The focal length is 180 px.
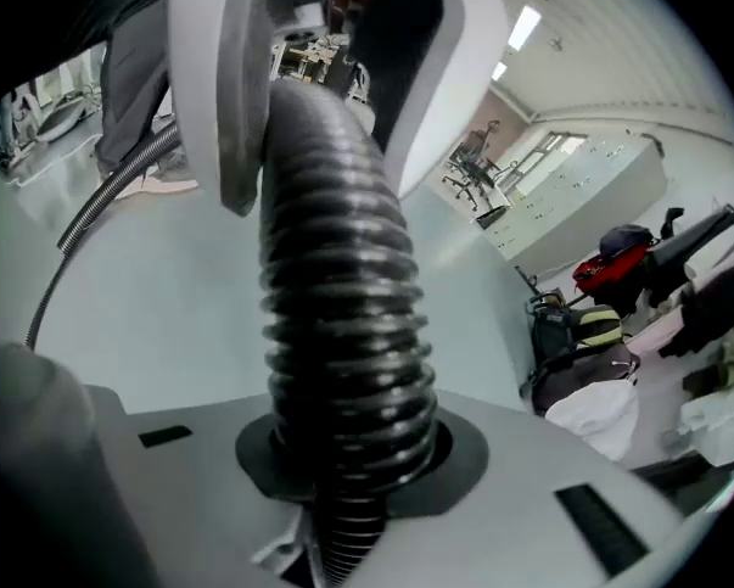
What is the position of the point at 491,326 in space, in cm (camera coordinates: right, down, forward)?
(42.9, 11.4, 56.2)

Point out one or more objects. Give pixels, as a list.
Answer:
- hose [341,352]

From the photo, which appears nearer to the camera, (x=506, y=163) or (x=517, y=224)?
(x=517, y=224)

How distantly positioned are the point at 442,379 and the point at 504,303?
0.577m

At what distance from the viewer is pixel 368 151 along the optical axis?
0.216 feet

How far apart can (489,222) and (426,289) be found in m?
2.362

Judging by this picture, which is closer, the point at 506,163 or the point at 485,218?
the point at 485,218

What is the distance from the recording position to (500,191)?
11.653 ft

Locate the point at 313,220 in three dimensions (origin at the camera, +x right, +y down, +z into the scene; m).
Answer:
(-0.019, -0.026, 0.062)

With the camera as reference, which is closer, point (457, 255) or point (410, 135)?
point (410, 135)

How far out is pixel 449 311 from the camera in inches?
19.20

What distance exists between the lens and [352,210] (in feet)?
0.207

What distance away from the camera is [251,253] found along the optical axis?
1.012ft

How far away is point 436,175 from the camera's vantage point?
2.488 meters

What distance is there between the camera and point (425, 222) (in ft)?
2.242

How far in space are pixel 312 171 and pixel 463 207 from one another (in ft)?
9.085

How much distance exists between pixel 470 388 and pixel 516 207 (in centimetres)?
229.1

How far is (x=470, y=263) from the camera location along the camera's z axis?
0.706 meters
